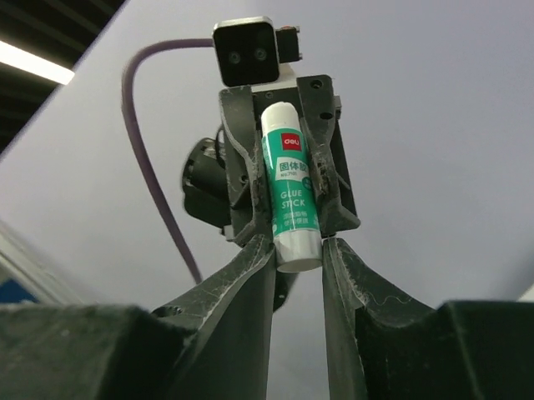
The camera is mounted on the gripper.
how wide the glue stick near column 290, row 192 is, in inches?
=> Probably around 0.7 inches.
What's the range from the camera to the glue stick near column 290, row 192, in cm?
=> The glue stick near column 290, row 192 sits about 14.5 centimetres away.
